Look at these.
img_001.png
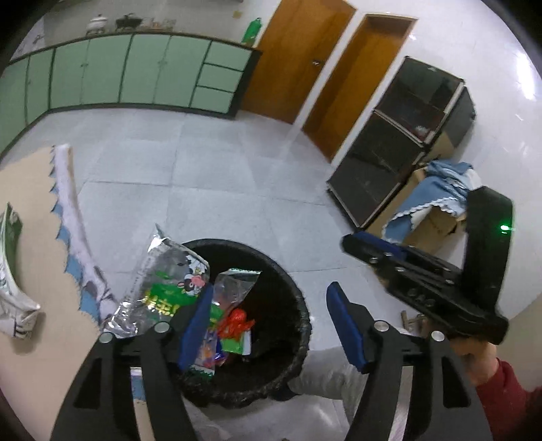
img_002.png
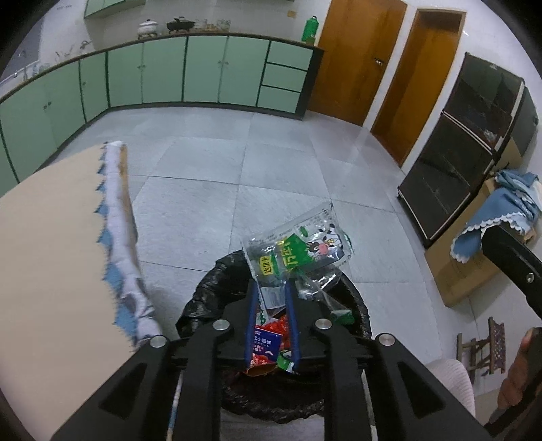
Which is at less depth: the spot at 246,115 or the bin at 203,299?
the bin at 203,299
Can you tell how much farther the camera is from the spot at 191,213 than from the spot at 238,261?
411 mm
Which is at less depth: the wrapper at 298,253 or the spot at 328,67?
the wrapper at 298,253
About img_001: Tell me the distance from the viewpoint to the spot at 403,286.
112 mm
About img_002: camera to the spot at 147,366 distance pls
52 mm
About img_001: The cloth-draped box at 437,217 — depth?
738 mm
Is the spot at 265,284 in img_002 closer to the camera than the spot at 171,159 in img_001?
yes
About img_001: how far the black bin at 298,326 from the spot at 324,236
777 mm
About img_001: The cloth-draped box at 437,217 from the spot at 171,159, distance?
1416 mm
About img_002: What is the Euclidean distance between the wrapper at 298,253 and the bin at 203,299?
258 mm
